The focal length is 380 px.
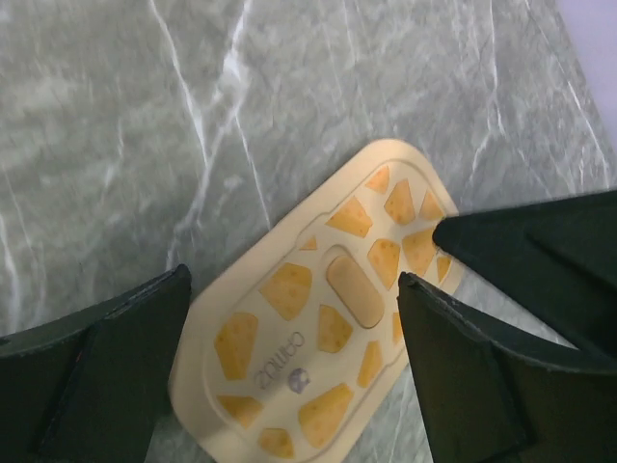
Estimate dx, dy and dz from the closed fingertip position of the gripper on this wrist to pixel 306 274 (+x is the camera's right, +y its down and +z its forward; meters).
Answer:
(0.005, 0.001, 0.027)

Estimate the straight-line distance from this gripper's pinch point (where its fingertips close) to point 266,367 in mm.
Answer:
43

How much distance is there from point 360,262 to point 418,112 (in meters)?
0.12

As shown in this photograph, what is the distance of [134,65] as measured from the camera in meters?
0.15

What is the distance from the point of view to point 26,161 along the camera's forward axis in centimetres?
13.2

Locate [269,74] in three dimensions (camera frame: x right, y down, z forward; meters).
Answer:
(-0.019, -0.079, 0.187)

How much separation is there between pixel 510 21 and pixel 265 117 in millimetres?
266

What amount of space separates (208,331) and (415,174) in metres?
0.15

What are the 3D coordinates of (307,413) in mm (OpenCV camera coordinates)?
(0, 80, 167)

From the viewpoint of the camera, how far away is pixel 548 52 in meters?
0.35

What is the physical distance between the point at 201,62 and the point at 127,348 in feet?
0.42

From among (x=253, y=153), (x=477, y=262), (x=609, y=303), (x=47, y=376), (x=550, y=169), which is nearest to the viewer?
(x=47, y=376)

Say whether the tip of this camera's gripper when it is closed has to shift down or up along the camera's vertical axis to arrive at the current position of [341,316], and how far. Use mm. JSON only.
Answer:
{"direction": "down", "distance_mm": 22}

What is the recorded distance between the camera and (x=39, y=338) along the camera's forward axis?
3.08 inches

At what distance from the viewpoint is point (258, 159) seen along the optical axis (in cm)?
17.9

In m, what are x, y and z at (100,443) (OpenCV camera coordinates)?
(-0.049, 0.049, 0.088)

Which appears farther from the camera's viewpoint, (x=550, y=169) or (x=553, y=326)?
(x=550, y=169)

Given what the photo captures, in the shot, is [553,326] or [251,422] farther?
[251,422]

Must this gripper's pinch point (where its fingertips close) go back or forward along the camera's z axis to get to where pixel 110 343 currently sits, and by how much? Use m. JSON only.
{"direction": "back", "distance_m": 0.058}

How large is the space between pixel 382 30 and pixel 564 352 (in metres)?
0.22

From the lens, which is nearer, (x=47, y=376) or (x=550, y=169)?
(x=47, y=376)

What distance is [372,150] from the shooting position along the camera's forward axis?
0.692 feet

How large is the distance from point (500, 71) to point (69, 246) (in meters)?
0.32

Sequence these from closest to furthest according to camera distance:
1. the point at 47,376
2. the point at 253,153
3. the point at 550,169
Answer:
the point at 47,376 → the point at 253,153 → the point at 550,169

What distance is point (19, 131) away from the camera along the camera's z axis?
0.431ft

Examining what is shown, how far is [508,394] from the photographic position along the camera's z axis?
2.65 inches

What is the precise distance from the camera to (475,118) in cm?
27.4
